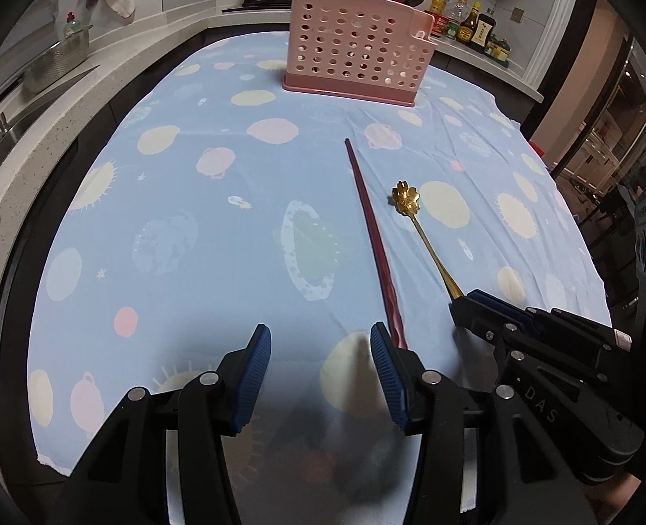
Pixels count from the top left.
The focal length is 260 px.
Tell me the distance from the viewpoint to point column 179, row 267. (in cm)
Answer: 14.5 cm.
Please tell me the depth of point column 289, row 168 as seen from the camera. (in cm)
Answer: 19.8 cm.
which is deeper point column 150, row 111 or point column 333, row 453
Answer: Point column 150, row 111.
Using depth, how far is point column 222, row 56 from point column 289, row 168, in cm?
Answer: 35.3 cm.
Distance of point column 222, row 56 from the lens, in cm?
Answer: 32.6 cm.
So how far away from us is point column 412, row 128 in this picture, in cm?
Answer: 26.3 cm.
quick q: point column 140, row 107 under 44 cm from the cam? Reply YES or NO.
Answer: YES.
